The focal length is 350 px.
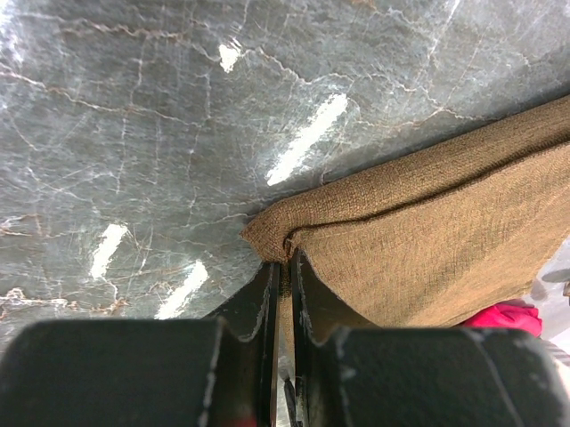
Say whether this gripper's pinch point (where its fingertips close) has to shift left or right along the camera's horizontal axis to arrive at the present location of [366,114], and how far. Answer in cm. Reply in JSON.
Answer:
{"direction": "right", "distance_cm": 2.7}

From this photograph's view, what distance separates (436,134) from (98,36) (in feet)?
0.388

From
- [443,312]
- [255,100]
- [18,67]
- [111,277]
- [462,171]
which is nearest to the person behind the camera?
[18,67]

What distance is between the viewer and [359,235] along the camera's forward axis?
5.88 inches

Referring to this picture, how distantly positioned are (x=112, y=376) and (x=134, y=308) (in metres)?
0.122

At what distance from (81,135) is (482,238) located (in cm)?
20.2

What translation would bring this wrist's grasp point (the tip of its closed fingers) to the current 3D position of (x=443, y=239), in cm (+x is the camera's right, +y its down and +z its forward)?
(8.2, -0.6, 3.3)

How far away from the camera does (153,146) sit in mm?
96

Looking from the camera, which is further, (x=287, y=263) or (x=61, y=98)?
(x=287, y=263)

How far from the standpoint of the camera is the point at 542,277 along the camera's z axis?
357 mm

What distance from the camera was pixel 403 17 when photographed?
0.320ft

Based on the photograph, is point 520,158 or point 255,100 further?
point 520,158

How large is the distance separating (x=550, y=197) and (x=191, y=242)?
0.193 metres

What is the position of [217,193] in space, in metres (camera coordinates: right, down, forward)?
(-0.024, -0.007, 0.116)

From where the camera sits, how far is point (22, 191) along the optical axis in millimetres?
91

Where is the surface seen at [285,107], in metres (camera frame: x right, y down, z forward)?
(-0.001, -0.032, 0.103)

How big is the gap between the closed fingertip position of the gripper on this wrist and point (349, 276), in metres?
0.041

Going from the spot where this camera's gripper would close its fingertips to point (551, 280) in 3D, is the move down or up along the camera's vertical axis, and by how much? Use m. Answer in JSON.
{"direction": "down", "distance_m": 0.054}

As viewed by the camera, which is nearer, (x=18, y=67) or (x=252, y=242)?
(x=18, y=67)

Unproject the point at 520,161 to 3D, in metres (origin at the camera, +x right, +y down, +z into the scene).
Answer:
(0.102, -0.024, 0.153)

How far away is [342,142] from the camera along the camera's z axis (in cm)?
12.2

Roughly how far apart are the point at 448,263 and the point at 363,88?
0.141 m

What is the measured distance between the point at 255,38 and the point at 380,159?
70 millimetres

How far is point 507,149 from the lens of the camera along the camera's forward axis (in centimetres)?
14.8

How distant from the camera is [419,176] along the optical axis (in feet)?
0.457

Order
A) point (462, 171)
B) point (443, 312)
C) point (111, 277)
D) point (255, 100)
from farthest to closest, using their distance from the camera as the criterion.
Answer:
point (443, 312), point (462, 171), point (111, 277), point (255, 100)

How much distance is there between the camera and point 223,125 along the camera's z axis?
0.100 m
